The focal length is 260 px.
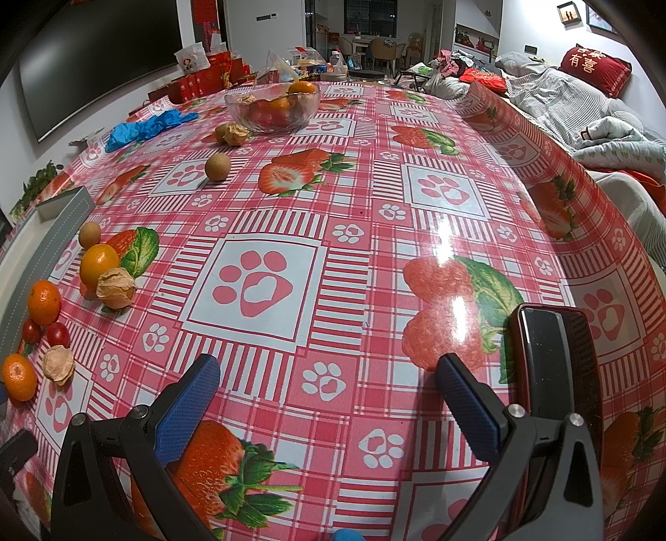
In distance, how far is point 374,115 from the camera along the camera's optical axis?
0.315 meters

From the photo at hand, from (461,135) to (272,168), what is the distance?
27.5cm

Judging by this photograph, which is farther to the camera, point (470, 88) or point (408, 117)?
point (470, 88)

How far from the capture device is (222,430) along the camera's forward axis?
9.4 centimetres

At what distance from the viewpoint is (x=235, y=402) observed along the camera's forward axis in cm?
10.3

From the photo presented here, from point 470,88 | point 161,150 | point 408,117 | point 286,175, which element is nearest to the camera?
point 286,175

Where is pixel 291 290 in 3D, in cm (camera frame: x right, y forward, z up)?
(-1.9, 13.8, -0.3)

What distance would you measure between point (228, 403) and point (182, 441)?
0.035 meters

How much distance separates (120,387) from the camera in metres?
0.102

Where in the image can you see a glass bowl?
[273, 108]

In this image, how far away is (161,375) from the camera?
0.356 ft

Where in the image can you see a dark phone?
(554,362)

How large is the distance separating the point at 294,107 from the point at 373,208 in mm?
180

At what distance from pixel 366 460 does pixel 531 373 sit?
92mm

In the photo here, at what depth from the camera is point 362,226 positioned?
16.8 centimetres

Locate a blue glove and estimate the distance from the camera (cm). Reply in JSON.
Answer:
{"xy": [142, 127], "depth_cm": 35.7}

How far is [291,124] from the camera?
0.872ft

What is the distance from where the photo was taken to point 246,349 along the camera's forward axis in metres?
0.119

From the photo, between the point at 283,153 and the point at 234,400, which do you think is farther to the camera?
the point at 283,153

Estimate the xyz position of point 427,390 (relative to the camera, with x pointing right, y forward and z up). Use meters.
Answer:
(0.047, 0.105, -0.049)
